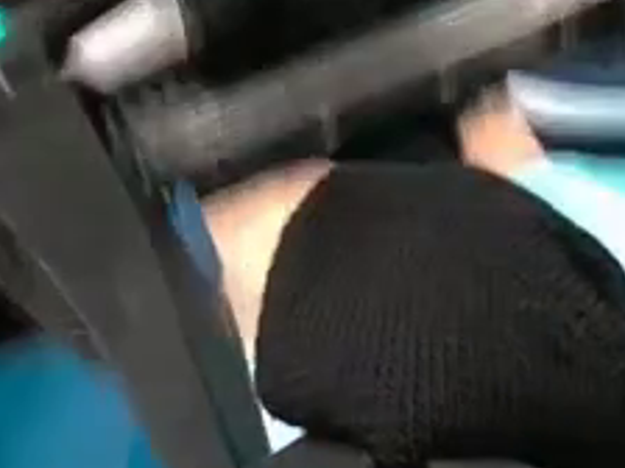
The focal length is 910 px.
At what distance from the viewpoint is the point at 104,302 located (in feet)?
0.392

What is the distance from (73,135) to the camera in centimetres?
12.6

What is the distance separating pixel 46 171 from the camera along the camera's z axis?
126 mm

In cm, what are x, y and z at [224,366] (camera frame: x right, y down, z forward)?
(-1.3, 1.9, 12.9)

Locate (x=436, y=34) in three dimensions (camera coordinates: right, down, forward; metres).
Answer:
(0.020, -0.032, 0.149)

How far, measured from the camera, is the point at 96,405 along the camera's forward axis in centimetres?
52.6

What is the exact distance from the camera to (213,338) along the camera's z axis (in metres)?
0.131

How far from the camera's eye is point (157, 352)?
11.4cm

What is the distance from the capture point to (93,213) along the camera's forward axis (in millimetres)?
124

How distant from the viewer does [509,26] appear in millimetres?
150

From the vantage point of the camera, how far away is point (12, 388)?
563mm
